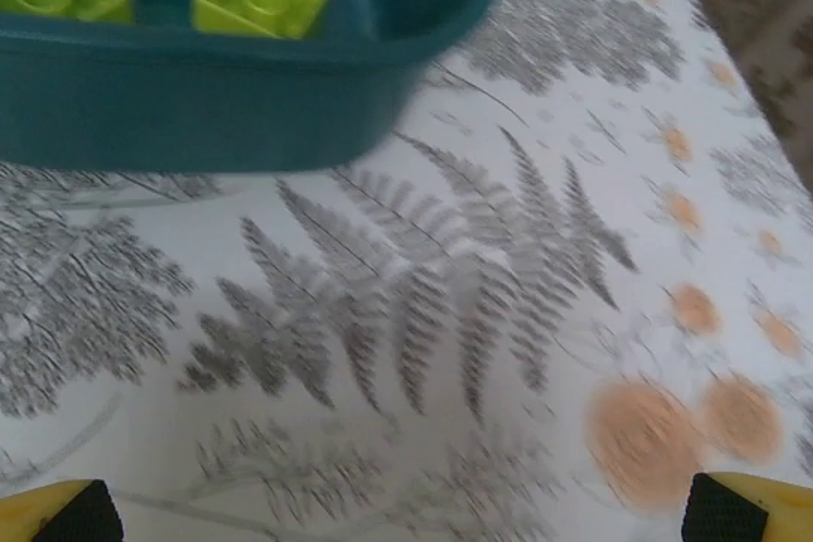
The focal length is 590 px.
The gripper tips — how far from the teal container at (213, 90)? It measures 9.6 centimeters.
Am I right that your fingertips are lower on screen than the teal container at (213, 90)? Yes.
